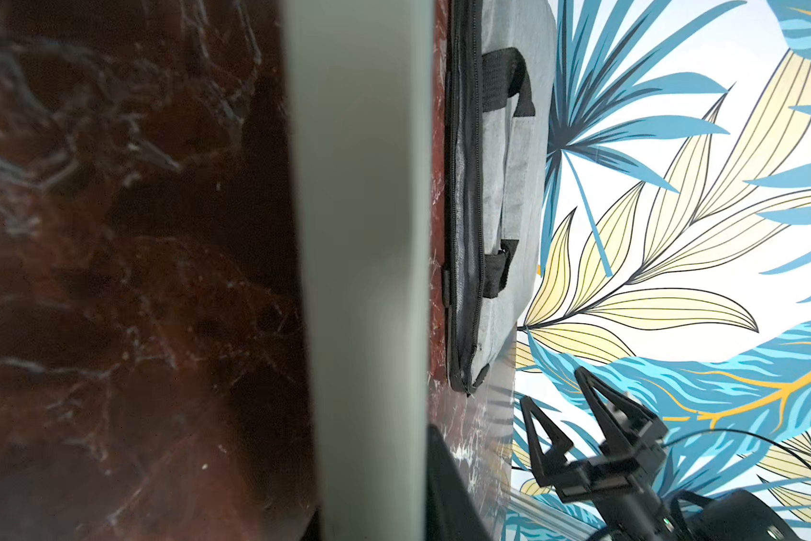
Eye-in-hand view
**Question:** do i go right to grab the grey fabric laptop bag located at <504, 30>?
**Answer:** Yes

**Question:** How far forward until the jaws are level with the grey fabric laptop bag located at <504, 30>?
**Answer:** 247 millimeters

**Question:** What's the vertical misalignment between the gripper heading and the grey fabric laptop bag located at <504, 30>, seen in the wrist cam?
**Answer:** Up: 123 millimeters

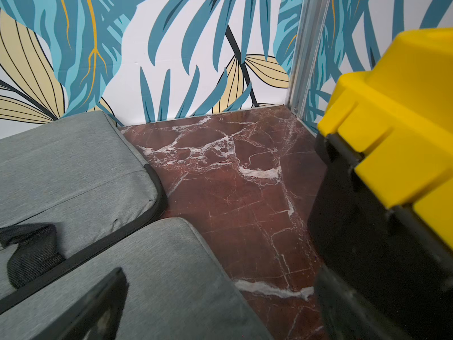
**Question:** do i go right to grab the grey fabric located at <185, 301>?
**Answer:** No

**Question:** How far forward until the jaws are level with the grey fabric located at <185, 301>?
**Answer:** 27 millimeters

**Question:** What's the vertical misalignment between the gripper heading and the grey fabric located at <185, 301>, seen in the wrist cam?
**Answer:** Down: 65 millimeters

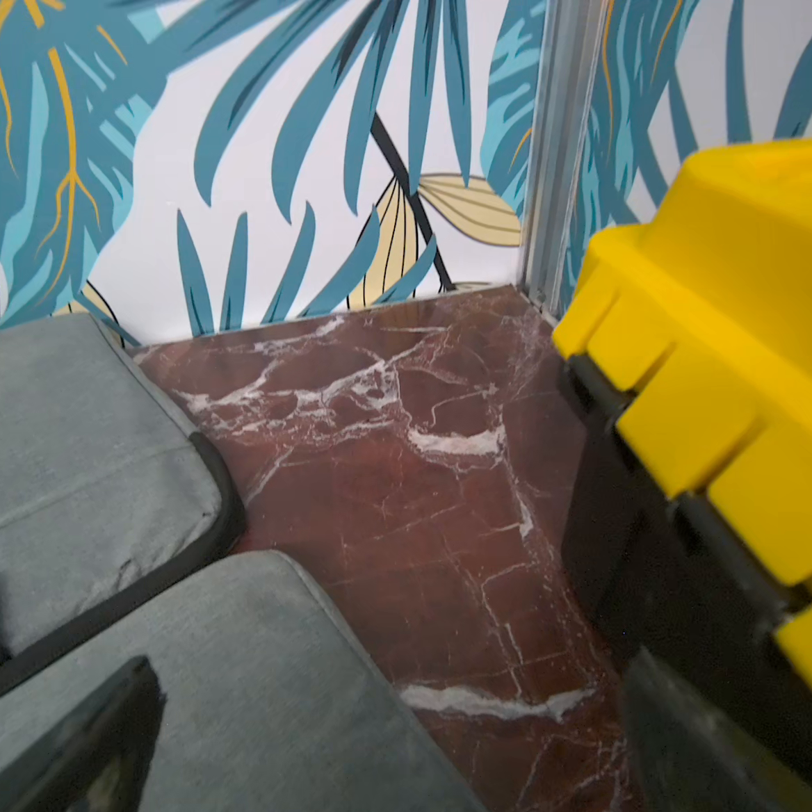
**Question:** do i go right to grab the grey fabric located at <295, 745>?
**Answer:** No

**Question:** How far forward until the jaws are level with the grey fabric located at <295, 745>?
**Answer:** 34 millimeters

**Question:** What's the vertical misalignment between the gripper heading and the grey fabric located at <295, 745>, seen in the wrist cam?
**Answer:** Down: 80 millimeters

